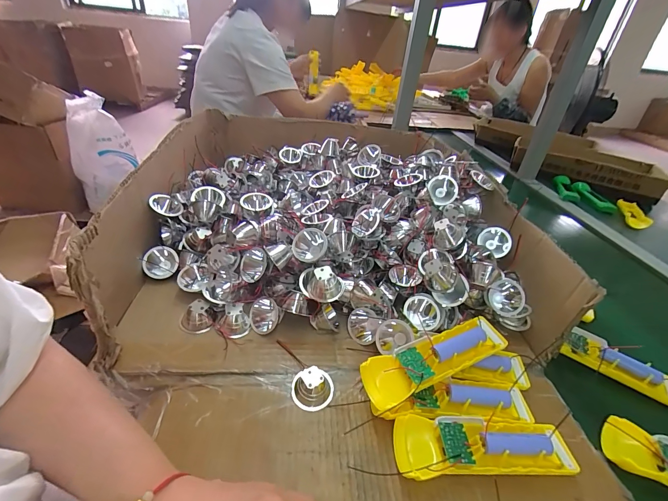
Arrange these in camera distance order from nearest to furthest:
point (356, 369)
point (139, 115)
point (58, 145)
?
point (356, 369)
point (58, 145)
point (139, 115)

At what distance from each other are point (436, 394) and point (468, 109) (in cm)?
124.9

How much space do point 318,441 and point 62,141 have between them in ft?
4.324

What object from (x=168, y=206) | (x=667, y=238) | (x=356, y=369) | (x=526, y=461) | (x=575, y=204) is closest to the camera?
(x=526, y=461)

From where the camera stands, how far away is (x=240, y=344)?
0.369 metres

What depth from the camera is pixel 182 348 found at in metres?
0.352

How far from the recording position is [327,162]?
1.774ft

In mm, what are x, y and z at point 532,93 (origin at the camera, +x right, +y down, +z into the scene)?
(739, -583, 1206)

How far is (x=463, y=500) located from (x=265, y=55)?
85.3 cm

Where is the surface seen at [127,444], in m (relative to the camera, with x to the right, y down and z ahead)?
(-0.138, 0.130, 0.216)

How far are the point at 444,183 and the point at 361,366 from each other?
0.920 ft

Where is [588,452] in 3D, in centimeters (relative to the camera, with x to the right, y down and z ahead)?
(24.1, 19.2, 30.6)

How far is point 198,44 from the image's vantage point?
63.64 inches

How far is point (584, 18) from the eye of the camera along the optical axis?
71.0cm

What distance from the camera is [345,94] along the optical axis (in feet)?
3.384

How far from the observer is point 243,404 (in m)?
0.326

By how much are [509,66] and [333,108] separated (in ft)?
2.168

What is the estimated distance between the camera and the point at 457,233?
1.330 ft

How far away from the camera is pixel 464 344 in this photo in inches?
12.94

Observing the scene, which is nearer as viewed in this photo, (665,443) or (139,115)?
(665,443)

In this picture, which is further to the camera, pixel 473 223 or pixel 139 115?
pixel 139 115

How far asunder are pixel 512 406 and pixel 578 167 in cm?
72.3

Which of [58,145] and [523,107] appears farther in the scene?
[523,107]
